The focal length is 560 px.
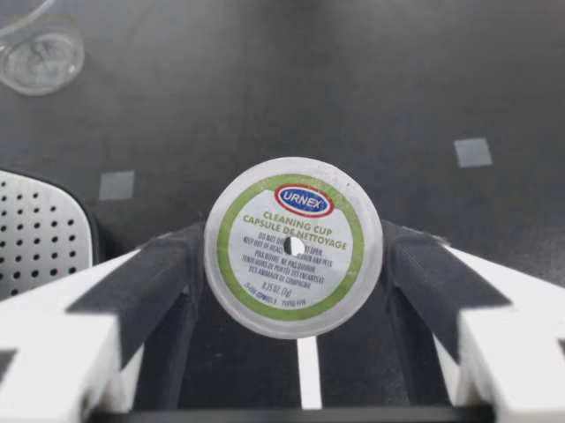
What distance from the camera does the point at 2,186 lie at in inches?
12.39

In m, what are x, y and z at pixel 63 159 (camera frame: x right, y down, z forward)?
(-0.144, -0.030, 0.342)

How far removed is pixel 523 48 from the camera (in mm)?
353

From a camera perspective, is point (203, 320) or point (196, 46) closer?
point (203, 320)

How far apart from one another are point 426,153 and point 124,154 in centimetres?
17.9

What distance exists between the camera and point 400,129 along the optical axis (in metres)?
0.333

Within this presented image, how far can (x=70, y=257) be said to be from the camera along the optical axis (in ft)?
0.939

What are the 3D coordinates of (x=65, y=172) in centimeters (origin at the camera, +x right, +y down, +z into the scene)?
(-14.1, -2.2, 33.8)

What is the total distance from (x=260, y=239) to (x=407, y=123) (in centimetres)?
23.8

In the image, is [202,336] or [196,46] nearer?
[202,336]

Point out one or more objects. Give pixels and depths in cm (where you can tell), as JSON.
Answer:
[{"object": "cup", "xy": [40, 57], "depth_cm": 37.0}, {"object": "capsule", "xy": [293, 248]}]

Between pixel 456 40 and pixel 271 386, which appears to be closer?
pixel 271 386

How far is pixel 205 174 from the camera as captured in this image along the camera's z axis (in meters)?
0.329

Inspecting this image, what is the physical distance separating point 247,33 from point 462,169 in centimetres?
16.7

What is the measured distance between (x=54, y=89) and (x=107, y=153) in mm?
66

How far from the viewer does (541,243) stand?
0.297 m

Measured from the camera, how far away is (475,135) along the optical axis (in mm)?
328

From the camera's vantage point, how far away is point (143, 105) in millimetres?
355
